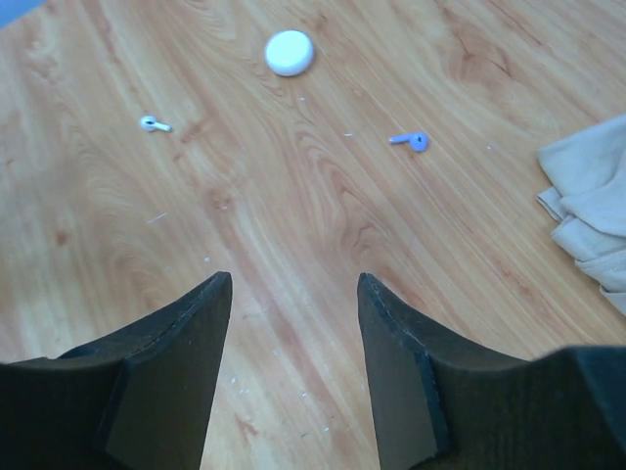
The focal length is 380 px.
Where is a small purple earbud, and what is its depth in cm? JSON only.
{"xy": [418, 139], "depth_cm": 34.1}
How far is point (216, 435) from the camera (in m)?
0.296
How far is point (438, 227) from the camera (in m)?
0.318
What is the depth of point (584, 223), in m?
0.269
